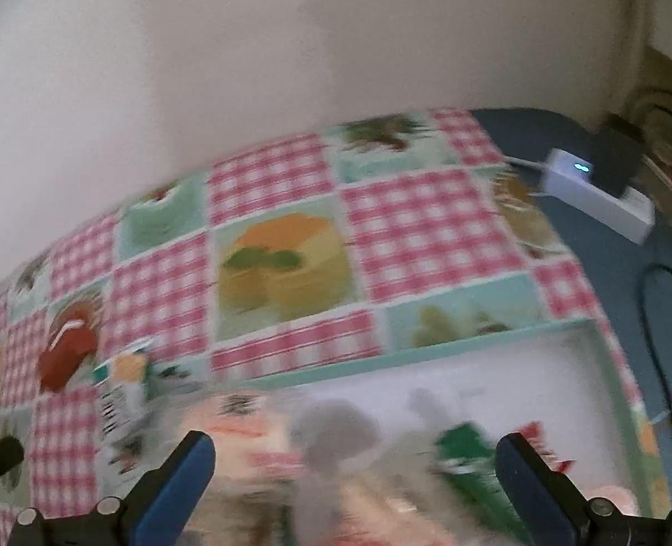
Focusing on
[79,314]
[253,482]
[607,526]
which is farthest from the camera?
[79,314]

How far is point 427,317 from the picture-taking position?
0.720 ft

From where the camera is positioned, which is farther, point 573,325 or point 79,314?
point 79,314

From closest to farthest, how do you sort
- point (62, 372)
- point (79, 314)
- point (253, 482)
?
point (253, 482) → point (62, 372) → point (79, 314)

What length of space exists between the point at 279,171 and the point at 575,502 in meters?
0.334

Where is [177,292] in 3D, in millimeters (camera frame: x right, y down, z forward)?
(-139, 13, 275)

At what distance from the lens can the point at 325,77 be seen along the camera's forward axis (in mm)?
333

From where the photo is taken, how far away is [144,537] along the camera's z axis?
4.9 cm

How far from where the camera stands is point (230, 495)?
151 mm

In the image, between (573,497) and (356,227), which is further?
(356,227)

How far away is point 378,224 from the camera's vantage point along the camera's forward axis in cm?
27.6

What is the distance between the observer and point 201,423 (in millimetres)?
142

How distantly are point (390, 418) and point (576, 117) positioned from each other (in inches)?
20.04

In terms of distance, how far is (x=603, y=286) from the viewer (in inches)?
8.23

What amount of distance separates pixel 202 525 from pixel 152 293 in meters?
0.209

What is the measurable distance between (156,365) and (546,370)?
0.936ft

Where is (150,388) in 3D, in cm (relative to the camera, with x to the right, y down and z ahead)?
(-13.3, 7.6, 20.6)

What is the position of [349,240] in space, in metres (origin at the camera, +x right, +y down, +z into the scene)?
(0.011, -0.026, 0.271)

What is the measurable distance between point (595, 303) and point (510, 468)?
7.66 inches

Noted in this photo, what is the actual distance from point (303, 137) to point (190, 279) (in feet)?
0.620

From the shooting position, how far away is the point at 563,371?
17.6 centimetres

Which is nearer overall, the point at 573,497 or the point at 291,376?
the point at 573,497

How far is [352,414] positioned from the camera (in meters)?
0.188
